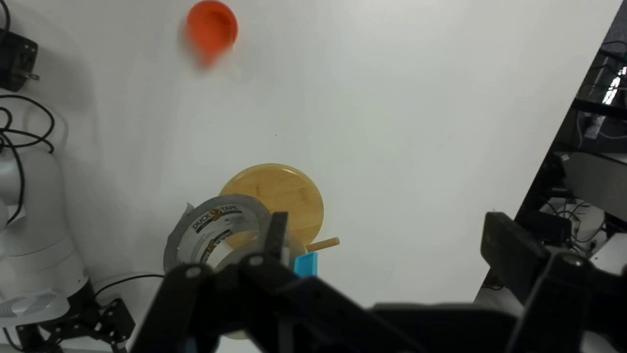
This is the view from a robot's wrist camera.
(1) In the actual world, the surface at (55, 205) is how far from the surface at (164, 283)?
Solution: roughly 0.489 m
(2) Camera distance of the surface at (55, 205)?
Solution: Somewhere near 0.485 m.
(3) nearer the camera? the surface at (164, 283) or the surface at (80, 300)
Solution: That would be the surface at (164, 283).
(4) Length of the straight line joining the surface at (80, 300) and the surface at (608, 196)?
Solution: Around 1.367 m.
